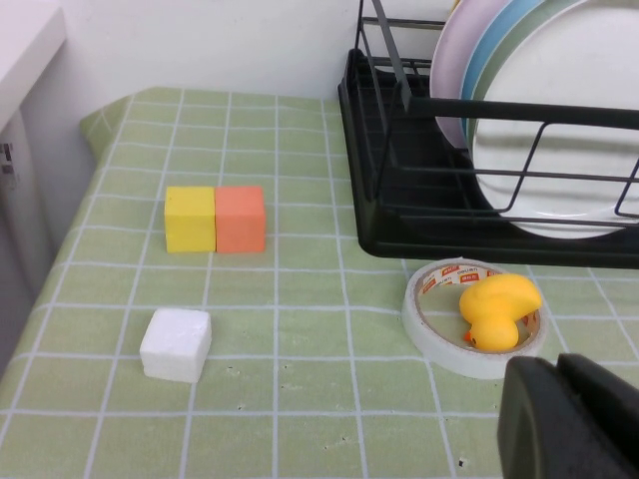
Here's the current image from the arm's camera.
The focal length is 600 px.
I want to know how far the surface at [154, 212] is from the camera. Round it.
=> Estimated at 0.50m.
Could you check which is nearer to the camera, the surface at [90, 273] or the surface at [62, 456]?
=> The surface at [62, 456].
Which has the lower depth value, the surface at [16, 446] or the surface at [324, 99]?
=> The surface at [16, 446], it seems.
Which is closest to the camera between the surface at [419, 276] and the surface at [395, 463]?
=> Going with the surface at [395, 463].
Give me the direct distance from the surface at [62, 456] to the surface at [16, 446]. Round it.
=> Approximately 0.03m.
